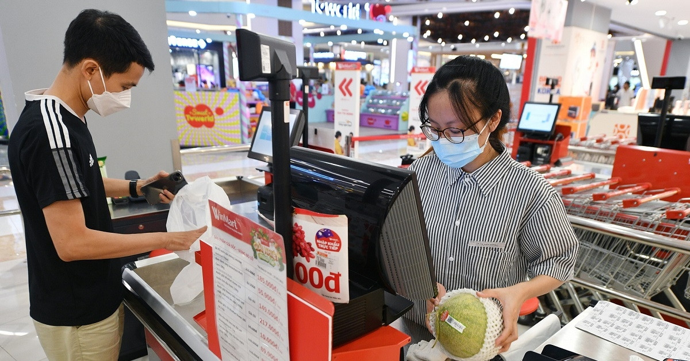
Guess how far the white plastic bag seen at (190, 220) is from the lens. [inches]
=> Roughly 51.8 inches.
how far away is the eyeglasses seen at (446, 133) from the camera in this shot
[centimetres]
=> Roughly 109.7 centimetres.
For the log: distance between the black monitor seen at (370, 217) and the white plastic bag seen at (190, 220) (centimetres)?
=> Roughly 69.5 centimetres.
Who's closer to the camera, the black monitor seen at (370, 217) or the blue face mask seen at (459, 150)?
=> The black monitor.
